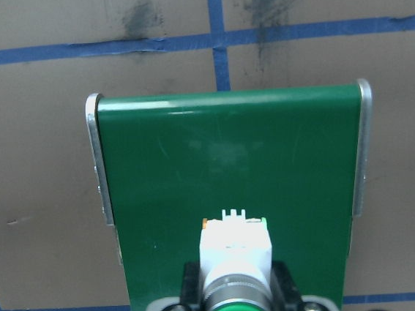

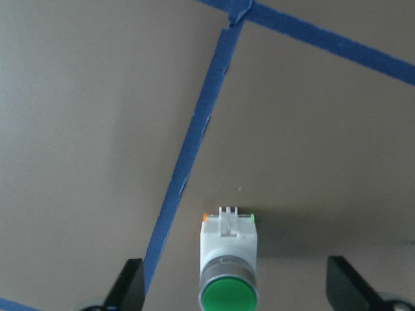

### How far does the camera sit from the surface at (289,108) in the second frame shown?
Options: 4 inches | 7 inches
7 inches

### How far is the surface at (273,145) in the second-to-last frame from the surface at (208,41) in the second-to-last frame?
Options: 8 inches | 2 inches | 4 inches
4 inches

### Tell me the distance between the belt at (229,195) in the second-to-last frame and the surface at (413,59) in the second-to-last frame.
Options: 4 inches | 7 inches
7 inches

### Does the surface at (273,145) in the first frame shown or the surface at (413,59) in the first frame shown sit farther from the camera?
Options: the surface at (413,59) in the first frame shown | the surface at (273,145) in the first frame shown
the surface at (413,59) in the first frame shown

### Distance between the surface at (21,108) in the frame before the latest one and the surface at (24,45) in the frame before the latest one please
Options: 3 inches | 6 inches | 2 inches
2 inches

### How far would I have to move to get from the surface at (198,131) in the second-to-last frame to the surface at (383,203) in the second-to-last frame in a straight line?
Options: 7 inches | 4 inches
7 inches

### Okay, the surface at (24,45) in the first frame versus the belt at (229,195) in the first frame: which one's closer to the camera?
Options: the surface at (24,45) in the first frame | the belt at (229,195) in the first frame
the belt at (229,195) in the first frame

